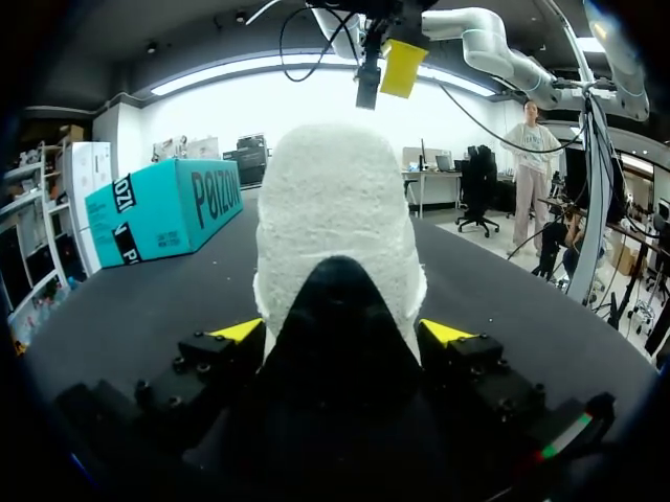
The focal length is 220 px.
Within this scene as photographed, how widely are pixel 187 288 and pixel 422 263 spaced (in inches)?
10.40

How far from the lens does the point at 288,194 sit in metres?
0.075

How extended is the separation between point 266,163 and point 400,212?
280.8 centimetres

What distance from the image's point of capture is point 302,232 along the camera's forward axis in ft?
0.248

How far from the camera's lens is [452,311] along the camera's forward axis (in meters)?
0.149

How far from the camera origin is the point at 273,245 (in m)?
0.077

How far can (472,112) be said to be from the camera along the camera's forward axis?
3.048m

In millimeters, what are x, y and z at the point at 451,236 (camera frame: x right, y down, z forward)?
(171, -14, 304)

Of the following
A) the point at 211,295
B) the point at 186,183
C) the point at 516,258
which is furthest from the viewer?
the point at 516,258

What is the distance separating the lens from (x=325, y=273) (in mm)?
71

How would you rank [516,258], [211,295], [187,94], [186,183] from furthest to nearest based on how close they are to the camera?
[187,94] → [516,258] → [186,183] → [211,295]

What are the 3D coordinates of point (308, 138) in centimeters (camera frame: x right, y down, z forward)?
(-1.1, -3.9, 7.3)

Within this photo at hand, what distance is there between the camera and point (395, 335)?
0.070 meters

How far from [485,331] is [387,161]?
132 mm

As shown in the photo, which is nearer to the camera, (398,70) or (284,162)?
(284,162)

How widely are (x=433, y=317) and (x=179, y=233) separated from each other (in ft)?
1.183

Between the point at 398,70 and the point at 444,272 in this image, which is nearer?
the point at 398,70

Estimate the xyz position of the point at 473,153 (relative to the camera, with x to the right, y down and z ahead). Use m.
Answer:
(1.444, -0.998, 1.892)

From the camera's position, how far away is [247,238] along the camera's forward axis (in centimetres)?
35.5

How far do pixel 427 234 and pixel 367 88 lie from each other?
0.221 meters

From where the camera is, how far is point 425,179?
317.8 centimetres

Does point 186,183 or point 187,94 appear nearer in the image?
point 186,183

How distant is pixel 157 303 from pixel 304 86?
3.314 meters
